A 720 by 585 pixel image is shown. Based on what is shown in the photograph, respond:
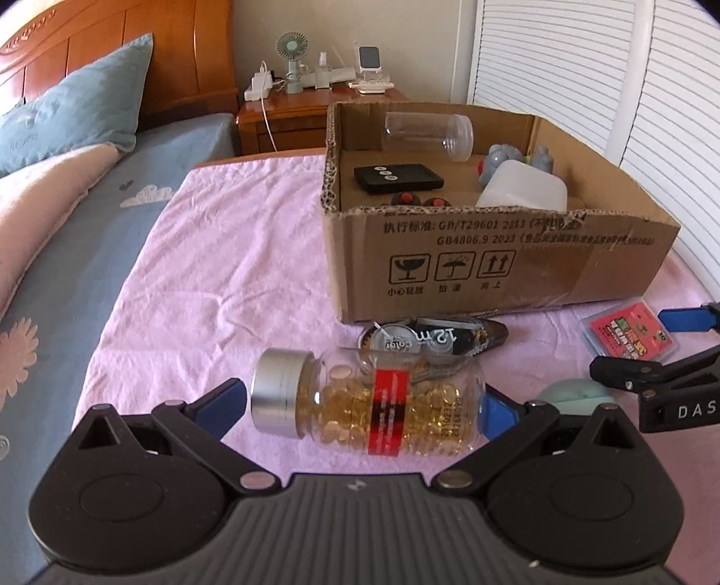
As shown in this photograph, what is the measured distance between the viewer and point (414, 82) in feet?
3.470

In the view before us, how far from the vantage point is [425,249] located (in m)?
0.157

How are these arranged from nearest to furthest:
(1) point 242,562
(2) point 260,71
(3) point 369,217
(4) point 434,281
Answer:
1. (1) point 242,562
2. (3) point 369,217
3. (4) point 434,281
4. (2) point 260,71

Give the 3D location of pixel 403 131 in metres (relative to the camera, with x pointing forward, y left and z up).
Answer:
(0.306, -0.047, 0.172)

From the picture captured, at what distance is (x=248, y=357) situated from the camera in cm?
18.2

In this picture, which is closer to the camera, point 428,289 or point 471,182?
point 428,289

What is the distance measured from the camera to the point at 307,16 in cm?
81.6

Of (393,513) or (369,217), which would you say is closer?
(393,513)

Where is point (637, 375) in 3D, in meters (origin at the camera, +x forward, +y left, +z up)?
(0.125, -0.145, -0.038)

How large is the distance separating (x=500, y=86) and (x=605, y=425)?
3.799ft

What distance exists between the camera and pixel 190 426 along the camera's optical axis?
7.9 cm

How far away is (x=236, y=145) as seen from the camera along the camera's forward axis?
0.799 m

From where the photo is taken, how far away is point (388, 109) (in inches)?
12.58

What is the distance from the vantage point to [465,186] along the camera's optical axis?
0.290 meters

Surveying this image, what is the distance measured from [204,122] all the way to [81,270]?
0.613 meters

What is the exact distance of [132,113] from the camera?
64.6 cm

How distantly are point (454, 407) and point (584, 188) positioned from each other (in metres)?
0.290

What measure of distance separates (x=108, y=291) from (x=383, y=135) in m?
0.373

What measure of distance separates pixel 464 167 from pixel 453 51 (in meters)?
1.057

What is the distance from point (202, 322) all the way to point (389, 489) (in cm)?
17.7

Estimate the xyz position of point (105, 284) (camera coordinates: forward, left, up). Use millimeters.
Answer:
(344, 324, 23)

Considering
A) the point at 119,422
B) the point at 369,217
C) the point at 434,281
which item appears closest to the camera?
the point at 119,422

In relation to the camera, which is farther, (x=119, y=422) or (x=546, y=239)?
(x=546, y=239)
